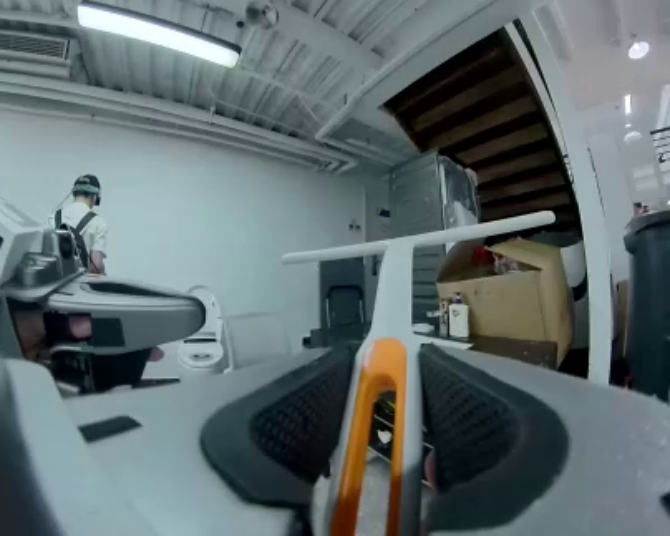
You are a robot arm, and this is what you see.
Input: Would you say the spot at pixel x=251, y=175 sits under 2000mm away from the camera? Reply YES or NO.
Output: NO.
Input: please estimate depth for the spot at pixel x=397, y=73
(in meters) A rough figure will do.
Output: 1.53
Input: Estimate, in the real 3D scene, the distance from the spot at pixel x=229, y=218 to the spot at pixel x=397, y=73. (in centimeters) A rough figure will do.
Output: 220
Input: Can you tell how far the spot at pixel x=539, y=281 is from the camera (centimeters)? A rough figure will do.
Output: 76
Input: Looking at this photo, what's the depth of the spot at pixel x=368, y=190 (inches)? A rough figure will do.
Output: 144
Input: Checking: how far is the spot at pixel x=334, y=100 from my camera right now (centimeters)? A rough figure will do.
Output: 225
